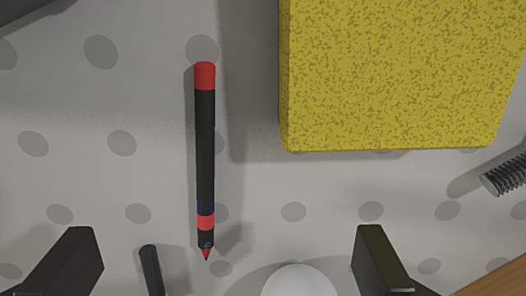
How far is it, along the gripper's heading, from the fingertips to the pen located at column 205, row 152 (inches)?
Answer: About 1.5 in, forward only.
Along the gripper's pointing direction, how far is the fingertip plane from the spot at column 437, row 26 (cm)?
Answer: About 2.0 cm, forward only.
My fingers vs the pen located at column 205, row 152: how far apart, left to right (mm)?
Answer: Approximately 12 mm to the left.
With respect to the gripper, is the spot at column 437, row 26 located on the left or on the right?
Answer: Right, I think.
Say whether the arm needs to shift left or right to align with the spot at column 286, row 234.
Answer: Pretty sure it's right.
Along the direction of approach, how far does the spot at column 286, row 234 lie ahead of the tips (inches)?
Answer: 1.9 in along the approach axis.
